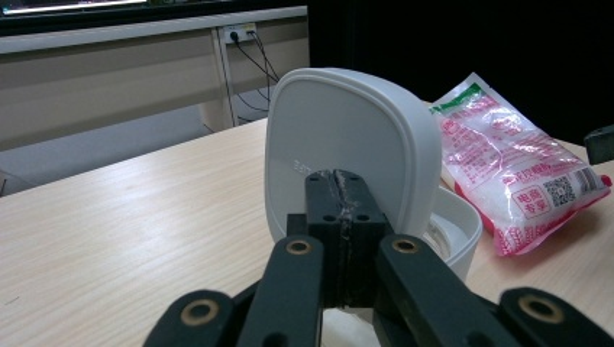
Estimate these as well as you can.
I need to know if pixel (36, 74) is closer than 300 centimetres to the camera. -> Yep.
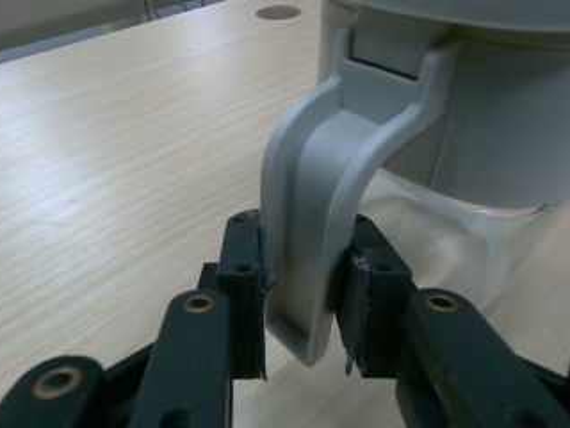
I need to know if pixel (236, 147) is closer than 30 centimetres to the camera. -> Yep.
